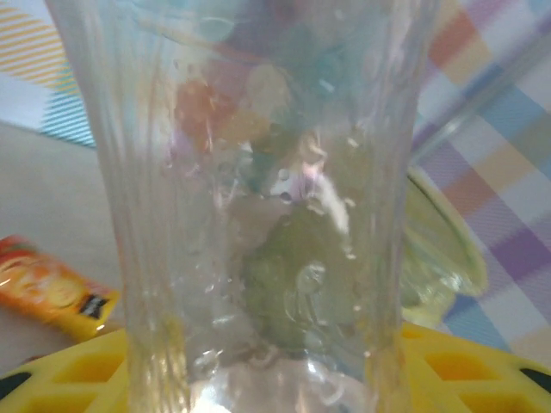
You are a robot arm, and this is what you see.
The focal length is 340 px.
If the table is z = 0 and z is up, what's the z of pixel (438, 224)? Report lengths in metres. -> Its height is 0.263 m.
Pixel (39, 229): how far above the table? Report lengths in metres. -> It's 0.000 m up.
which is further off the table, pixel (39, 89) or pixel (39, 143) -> Pixel (39, 89) is higher.
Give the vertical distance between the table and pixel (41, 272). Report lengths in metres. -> It's 0.061 m up.
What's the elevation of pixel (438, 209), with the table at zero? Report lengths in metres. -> It's 0.278 m up.
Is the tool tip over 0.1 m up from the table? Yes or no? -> yes
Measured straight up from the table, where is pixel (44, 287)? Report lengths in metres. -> It's 0.057 m up.
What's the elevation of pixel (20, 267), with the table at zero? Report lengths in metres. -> Its height is 0.061 m.
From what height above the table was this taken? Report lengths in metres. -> The camera is at 0.396 m.
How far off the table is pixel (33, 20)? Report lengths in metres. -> Its height is 0.160 m.
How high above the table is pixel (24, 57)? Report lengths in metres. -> Its height is 0.110 m.
